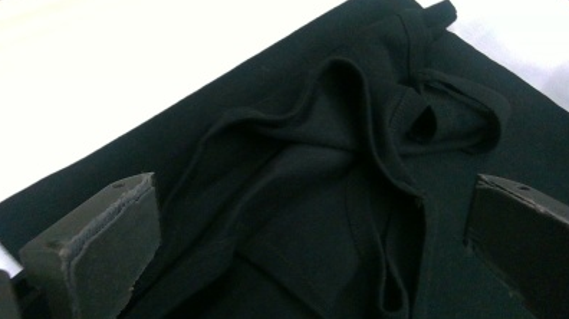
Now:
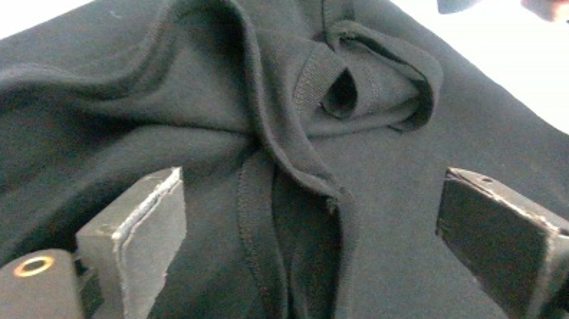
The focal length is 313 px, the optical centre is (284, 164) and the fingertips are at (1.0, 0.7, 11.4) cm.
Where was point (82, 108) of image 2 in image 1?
[264, 133]
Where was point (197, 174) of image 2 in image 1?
[320, 178]
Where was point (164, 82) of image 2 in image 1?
[309, 117]
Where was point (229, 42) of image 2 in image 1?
[348, 87]
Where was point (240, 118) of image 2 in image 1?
[353, 141]
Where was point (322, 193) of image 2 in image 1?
[412, 194]
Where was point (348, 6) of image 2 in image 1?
[427, 52]
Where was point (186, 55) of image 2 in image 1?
[322, 99]
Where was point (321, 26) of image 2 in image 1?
[406, 70]
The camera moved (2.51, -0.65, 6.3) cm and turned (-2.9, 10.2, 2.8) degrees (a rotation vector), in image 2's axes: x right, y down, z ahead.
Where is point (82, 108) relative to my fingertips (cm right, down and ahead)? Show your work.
Same point in image 1: (264, 133)
Lens distortion: small
Without the rotation = (264, 133) rotated by (2.9, -10.2, -2.8) degrees = (205, 118)
Disparity in x = 205 − 82 = 123 px
Pixels from centre = 205 − 284 = -79 px
Depth = (focal length × move right − pixels from centre × move ahead) / disparity = (313 × 2.51 − (-79) × 6.3) / 123 = (785.63 − (-497.7)) / 123 = 1283.33 / 123 = 10.4 cm
Right of the camera = (x − centre x) × depth / focal length = (82 − 284) × 10.4 / 313 = -6.7 cm
Down from the camera = (y − centre y) × depth / focal length = (108 − 164) × 10.4 / 313 = -1.9 cm
From the fingertips = (right, down, depth) − fingertips = (-6.7, -1.9, 10.4) − (1.0, 0.7, 11.4) = (-7.7, -2.6, -1.0) cm
Would closing now pinch that exact spot? no
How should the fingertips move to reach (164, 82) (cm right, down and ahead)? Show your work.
Same point in image 1: (309, 117)
Lens distortion: small
Without the rotation = (309, 117) rotated by (2.9, -10.2, -2.8) degrees = (250, 101)
Disparity in x = 250 − 164 = 86 px
Pixels from centre = 250 − 284 = -34 px
Depth = (focal length × move right − pixels from centre × move ahead) / disparity = (313 × 2.51 − (-34) × 6.3) / 86 = (785.63 − (-214.2)) / 86 = 999.83 / 86 = 11.6 cm
Right of the camera = (x − centre x) × depth / focal length = (164 − 284) × 11.6 / 313 = -4.4 cm
Down from the camera = (y − centre y) × depth / focal length = (82 − 164) × 11.6 / 313 = -3.0 cm
From the fingertips = (right, down, depth) − fingertips = (-4.4, -3.0, 11.6) − (1.0, 0.7, 11.4) = (-5.4, -3.7, 0.2) cm
Would closing now pinch that exact spot? no
